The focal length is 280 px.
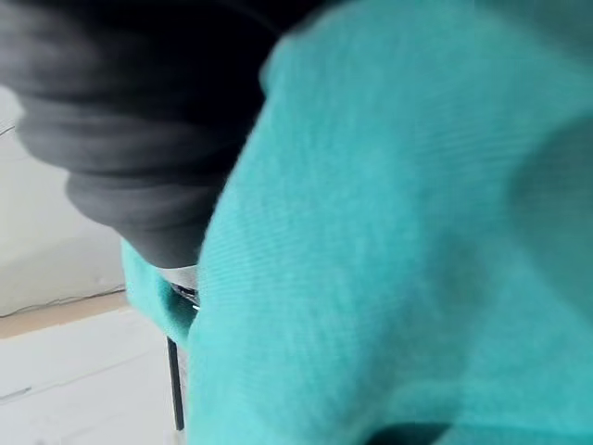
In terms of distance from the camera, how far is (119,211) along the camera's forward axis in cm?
6.6

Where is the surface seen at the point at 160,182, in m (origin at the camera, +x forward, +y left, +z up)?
(0.062, 0.028, 0.011)

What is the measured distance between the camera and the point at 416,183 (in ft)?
0.14

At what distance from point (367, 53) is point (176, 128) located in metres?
0.04

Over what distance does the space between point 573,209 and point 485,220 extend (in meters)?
0.01

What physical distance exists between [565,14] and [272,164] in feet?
0.15

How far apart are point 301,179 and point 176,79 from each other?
0.03m

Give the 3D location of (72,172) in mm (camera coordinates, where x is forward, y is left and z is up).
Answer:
(62, 48, 13)

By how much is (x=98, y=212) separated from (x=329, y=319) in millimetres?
60

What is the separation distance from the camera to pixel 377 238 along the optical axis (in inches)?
1.76

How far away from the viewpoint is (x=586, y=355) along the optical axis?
42mm

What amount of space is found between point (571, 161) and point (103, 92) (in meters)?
0.07

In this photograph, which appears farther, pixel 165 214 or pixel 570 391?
pixel 165 214

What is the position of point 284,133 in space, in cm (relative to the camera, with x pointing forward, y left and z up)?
(4.6, 0.1, 1.6)

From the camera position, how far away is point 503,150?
40 millimetres

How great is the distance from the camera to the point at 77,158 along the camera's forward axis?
0.06 metres

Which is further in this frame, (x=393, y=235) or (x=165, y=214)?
(x=165, y=214)

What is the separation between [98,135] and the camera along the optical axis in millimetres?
54

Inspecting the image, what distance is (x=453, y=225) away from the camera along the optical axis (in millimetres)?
43

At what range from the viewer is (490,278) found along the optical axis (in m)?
0.04

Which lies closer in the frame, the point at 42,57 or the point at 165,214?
the point at 42,57
